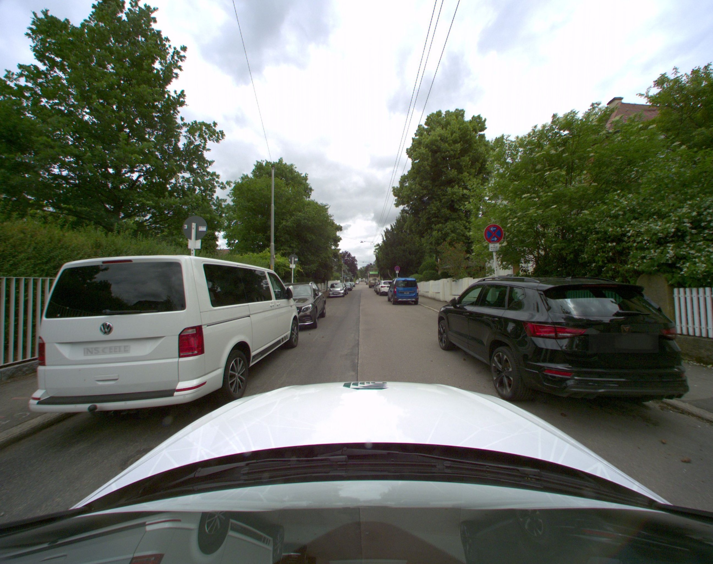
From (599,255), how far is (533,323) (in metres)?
4.94

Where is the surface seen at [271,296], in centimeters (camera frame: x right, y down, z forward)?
(-177, 31, 526)

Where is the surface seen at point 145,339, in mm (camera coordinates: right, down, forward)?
(-2326, 624, 2873)

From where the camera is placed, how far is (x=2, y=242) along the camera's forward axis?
14.6 feet

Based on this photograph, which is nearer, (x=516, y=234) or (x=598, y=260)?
(x=598, y=260)

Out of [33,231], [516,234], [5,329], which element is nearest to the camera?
[5,329]

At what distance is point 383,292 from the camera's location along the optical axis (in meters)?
28.1

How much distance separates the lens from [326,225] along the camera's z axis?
2248cm

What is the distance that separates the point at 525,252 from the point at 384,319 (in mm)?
5566

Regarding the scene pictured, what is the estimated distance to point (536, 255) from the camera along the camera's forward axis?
9.44 meters

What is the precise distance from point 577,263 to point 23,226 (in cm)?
1262

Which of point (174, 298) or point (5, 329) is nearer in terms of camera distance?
point (174, 298)

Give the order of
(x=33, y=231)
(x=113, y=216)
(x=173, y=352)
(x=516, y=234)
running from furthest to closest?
1. (x=113, y=216)
2. (x=516, y=234)
3. (x=33, y=231)
4. (x=173, y=352)

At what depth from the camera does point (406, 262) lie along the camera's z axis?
1666 inches

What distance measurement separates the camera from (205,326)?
120 inches

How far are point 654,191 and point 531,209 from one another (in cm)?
226

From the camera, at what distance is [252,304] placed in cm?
430

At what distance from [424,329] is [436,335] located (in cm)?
103

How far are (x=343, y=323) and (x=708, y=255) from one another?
8753mm

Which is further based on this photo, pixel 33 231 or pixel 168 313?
pixel 33 231

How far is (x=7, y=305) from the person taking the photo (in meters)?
4.55

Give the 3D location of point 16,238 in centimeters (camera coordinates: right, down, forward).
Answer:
(-613, -73, 475)

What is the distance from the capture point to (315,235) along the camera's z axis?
23.1 meters
